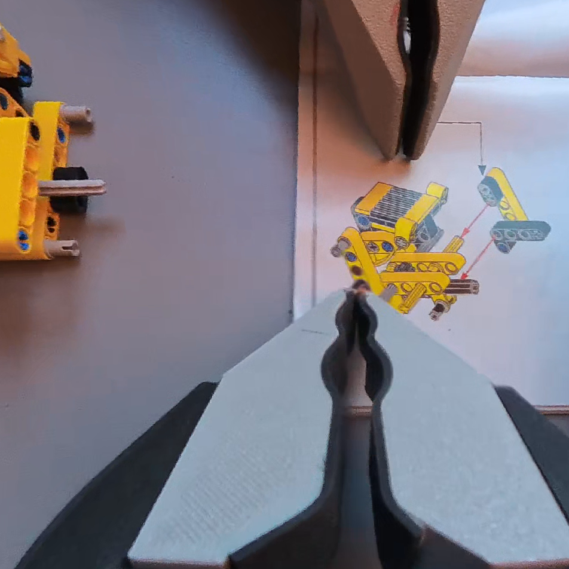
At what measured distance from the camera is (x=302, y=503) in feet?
0.225

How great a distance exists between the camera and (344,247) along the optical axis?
160 mm

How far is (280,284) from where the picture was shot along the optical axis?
161 mm

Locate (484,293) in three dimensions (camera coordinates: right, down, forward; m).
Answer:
(0.066, 0.004, 0.150)

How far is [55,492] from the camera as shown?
147 mm

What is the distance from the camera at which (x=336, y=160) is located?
0.563ft

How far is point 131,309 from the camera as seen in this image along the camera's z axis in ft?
0.536

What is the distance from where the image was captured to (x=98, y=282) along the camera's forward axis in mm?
168

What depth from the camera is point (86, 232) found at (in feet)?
0.570

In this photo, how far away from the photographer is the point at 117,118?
186 millimetres
